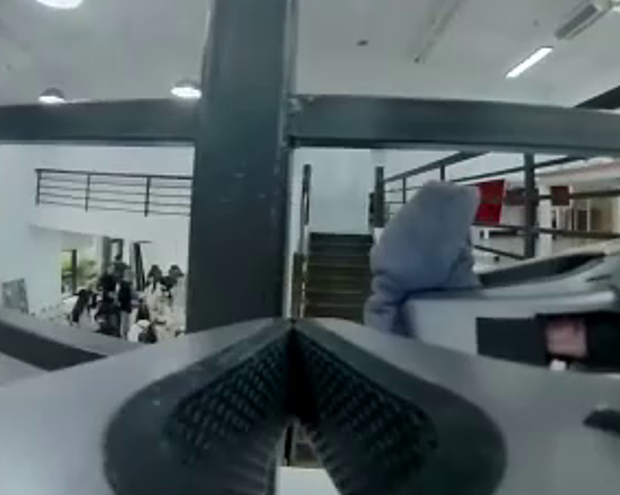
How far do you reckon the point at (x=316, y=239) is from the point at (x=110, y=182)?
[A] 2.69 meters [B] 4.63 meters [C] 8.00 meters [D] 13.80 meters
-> [B] 4.63 meters
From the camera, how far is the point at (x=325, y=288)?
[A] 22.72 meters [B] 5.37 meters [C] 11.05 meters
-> [B] 5.37 meters
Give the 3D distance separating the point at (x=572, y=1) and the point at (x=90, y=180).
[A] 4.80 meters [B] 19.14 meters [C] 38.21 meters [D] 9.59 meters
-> [D] 9.59 meters
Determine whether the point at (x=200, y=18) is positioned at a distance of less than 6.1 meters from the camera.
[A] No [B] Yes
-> [B] Yes
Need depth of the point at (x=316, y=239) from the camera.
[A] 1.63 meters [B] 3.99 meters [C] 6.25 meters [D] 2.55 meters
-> [C] 6.25 meters
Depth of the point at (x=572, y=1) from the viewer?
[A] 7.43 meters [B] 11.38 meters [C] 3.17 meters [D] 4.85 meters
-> [C] 3.17 meters
